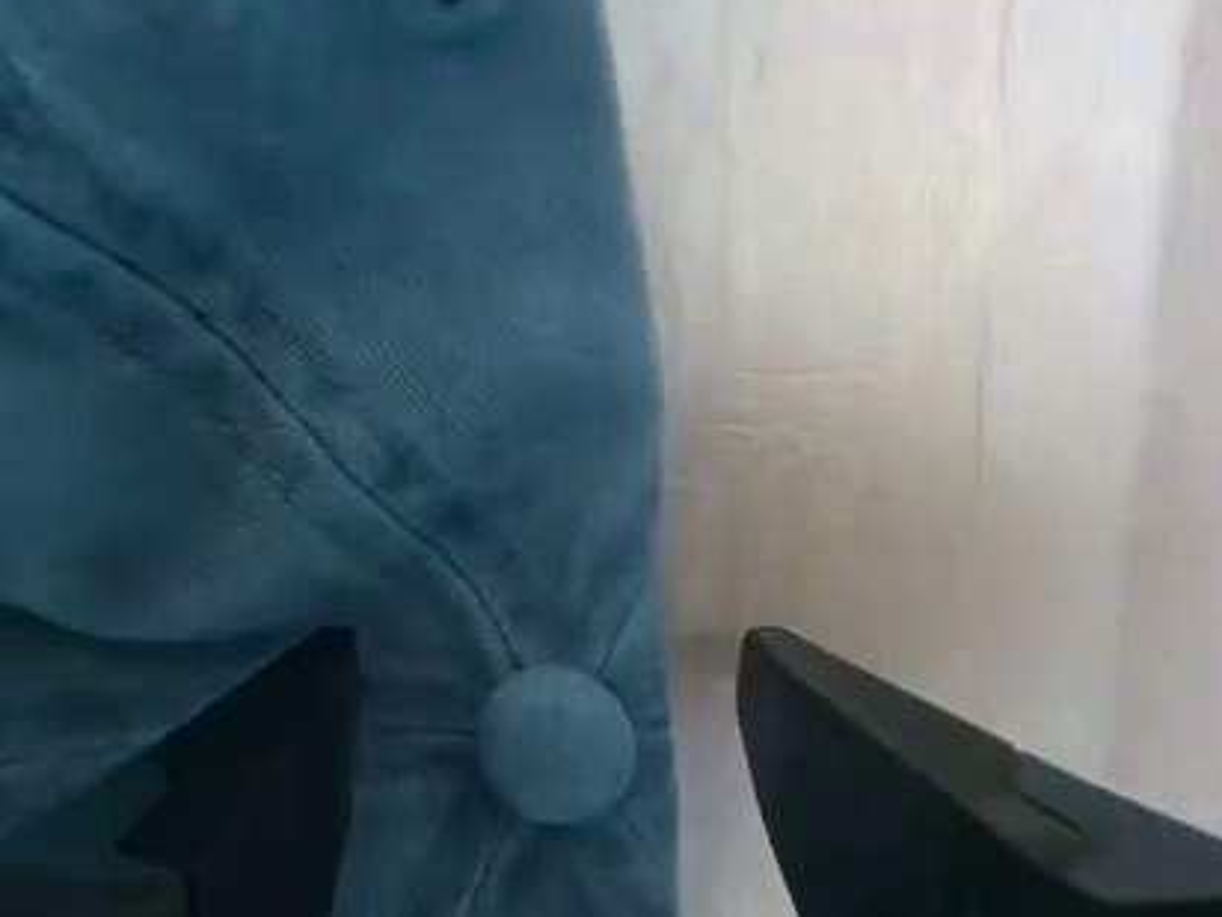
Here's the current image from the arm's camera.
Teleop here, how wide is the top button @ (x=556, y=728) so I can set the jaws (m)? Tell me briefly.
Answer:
The top button @ (x=556, y=728): about 0.016 m.
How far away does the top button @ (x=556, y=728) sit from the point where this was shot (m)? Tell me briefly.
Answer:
0.104 m or so.
